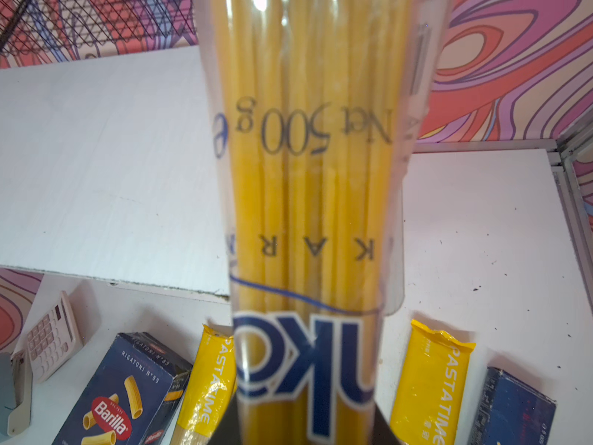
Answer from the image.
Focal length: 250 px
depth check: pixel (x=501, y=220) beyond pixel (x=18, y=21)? yep
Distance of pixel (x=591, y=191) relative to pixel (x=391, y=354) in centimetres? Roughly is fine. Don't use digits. forty-seven centimetres
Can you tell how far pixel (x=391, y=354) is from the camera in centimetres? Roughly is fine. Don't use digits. forty-two centimetres
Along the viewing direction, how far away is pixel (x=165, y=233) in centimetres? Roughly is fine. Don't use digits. sixteen centimetres
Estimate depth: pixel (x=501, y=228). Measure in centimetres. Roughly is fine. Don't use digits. forty-five centimetres
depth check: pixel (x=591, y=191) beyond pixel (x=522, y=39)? yep
